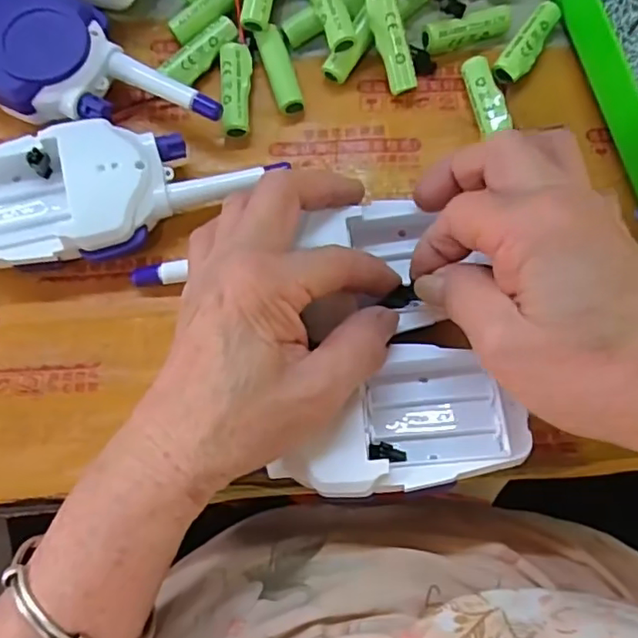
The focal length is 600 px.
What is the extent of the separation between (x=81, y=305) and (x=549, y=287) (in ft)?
0.722

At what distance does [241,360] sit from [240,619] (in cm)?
12.6

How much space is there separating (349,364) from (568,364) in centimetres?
8.0

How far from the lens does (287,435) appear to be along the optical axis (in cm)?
22.8

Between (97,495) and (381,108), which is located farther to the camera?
(381,108)

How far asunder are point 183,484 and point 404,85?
9.14 inches

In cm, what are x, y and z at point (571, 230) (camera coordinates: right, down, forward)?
(8.0, -2.8, 19.2)

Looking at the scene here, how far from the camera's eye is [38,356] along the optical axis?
0.293 m

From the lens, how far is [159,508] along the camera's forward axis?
216 mm

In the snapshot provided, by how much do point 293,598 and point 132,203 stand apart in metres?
0.194

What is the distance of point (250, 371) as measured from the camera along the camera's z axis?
21.6 centimetres

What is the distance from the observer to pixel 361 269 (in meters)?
0.253

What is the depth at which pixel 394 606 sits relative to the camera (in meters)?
0.265

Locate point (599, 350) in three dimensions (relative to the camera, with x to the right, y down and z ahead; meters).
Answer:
(0.087, 0.010, 0.187)

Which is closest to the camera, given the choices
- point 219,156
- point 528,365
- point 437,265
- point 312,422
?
point 528,365

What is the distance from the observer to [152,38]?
33.4cm

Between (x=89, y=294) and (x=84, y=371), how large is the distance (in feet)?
0.129

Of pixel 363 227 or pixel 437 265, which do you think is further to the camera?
pixel 363 227

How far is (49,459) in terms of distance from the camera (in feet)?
0.938

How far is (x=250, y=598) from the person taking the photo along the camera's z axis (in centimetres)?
27.4

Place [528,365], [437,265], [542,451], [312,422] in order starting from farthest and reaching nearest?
[542,451] → [437,265] → [312,422] → [528,365]

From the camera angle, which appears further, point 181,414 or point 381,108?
point 381,108

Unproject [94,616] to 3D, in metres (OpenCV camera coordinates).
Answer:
(-0.080, 0.105, 0.214)
